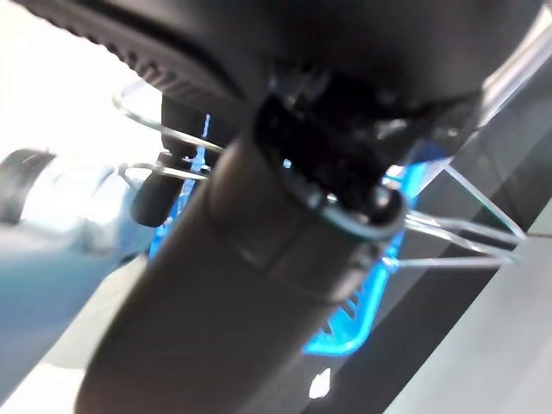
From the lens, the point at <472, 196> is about 51 cm away.
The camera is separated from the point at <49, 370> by 41 cm.
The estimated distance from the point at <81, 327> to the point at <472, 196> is 74 cm.
